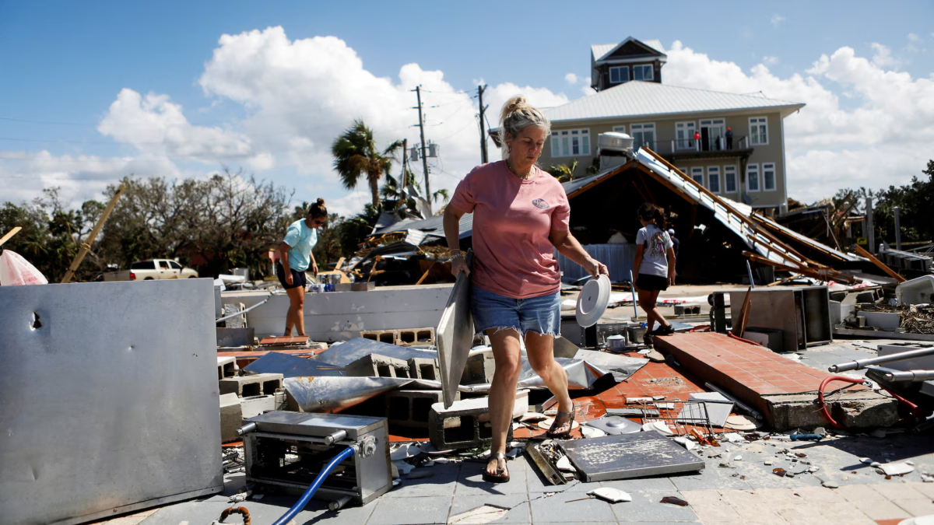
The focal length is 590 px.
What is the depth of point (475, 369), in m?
4.55
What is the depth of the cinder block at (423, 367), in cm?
468.0
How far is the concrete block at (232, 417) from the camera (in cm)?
352.1
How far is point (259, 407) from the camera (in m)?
3.91
